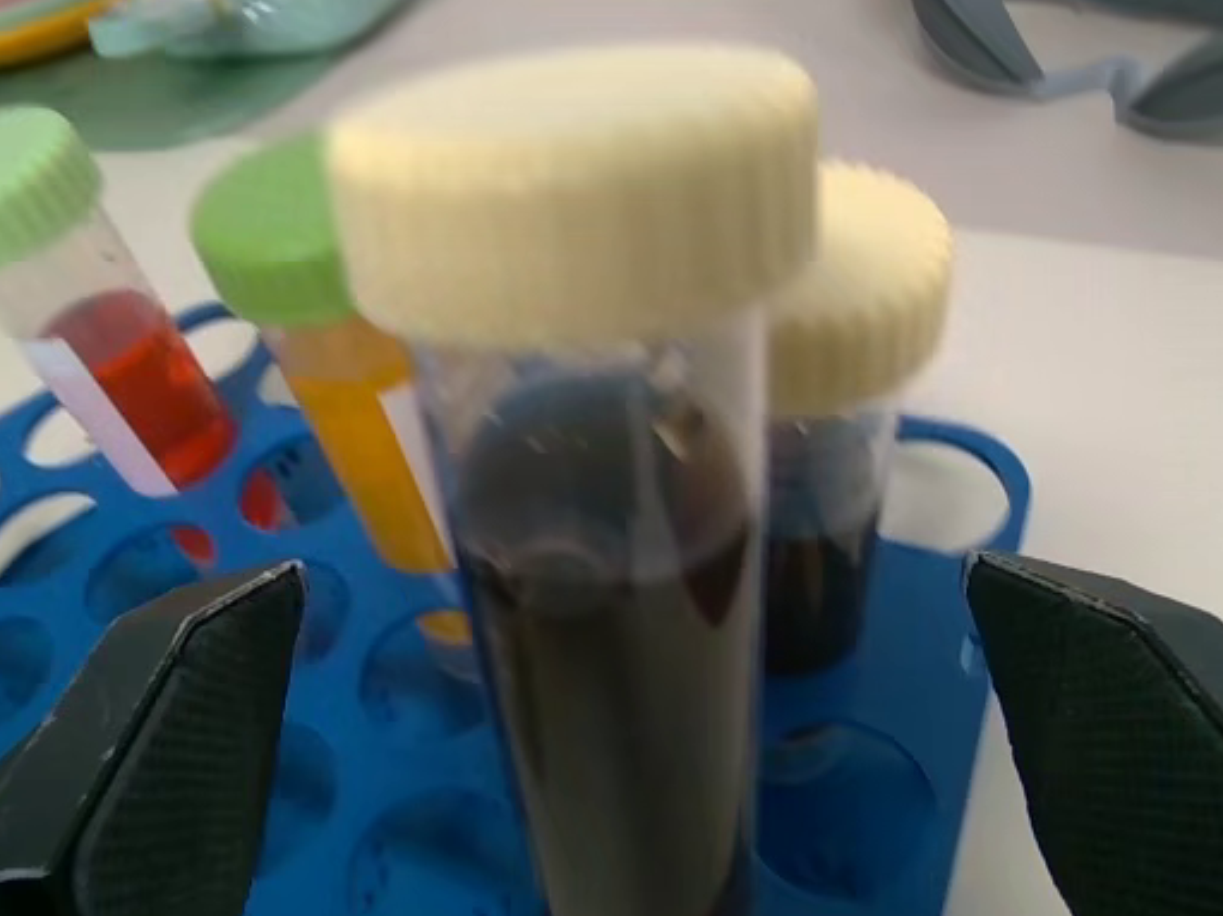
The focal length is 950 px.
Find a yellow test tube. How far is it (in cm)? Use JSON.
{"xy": [264, 231], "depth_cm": 12.8}
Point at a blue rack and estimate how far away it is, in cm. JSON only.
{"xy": [392, 890], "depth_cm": 16.2}
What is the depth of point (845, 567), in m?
0.14
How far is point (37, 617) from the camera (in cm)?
18.8
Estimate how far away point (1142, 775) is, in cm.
7.1
